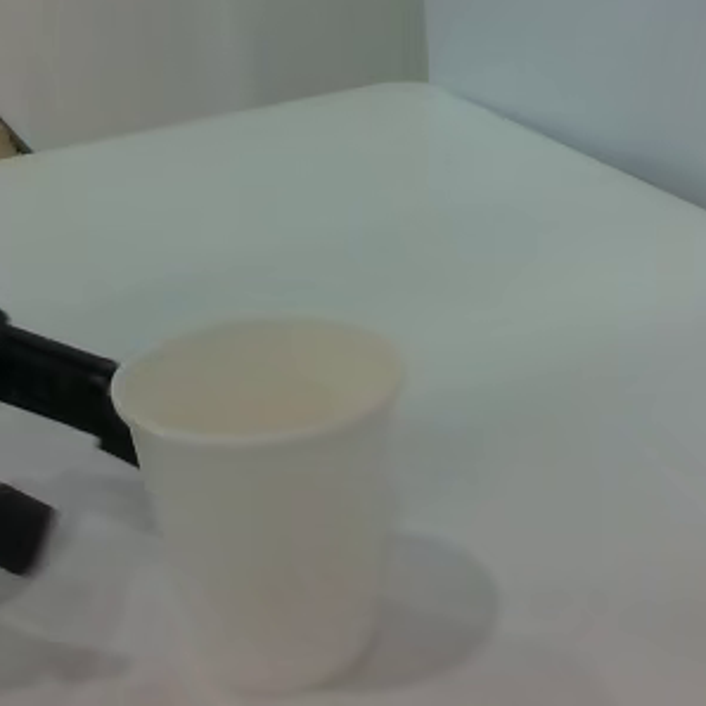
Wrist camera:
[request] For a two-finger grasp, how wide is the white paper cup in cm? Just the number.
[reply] 5.7
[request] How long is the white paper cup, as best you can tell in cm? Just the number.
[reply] 9.3
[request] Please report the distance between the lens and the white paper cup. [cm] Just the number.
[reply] 38.1
